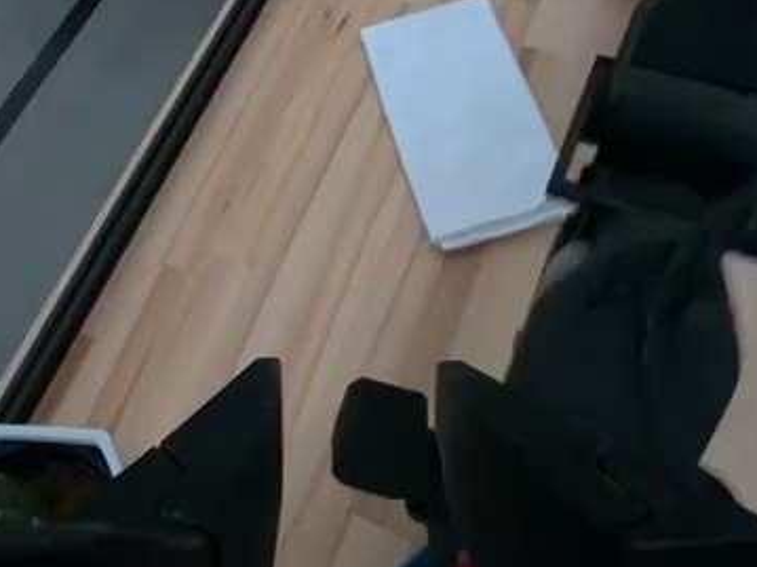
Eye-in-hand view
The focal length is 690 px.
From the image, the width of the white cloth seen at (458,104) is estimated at 11.8 centimeters.
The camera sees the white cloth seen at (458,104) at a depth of 57.1 centimeters.
